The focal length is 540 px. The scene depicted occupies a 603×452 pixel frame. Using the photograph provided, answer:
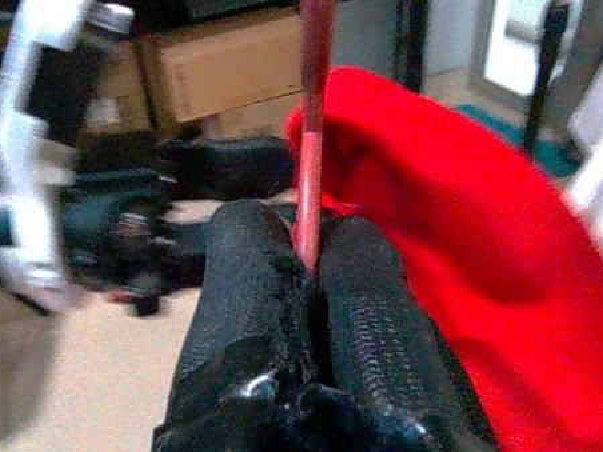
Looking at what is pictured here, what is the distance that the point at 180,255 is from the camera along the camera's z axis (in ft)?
0.635

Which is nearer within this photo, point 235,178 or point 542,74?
point 235,178

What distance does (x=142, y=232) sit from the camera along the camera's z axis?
0.186 metres

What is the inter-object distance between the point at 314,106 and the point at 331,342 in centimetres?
3.6

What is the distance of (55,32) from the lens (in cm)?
15.2

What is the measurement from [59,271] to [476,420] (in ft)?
0.529

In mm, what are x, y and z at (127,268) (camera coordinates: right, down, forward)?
(-63, 15, 191)

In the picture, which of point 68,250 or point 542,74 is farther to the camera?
point 542,74

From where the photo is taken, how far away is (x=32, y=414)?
930 millimetres

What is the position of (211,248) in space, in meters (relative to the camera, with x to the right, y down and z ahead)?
(-0.013, 0.003, 0.078)

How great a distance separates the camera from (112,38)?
0.544 ft

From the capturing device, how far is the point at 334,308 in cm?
6.8

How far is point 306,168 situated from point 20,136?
12.3cm

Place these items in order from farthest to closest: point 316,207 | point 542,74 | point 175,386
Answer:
point 542,74, point 316,207, point 175,386

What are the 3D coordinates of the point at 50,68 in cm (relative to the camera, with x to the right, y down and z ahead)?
(-7.7, -4.8, 15.7)

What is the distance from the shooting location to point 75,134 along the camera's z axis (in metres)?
0.176

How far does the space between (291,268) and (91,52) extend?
0.126m

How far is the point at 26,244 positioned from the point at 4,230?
0.014m

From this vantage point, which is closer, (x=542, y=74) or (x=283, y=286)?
(x=283, y=286)

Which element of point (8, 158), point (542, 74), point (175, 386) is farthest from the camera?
point (542, 74)

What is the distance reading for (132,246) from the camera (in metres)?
0.186

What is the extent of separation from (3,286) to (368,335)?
0.616ft

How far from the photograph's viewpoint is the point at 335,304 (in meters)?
0.069
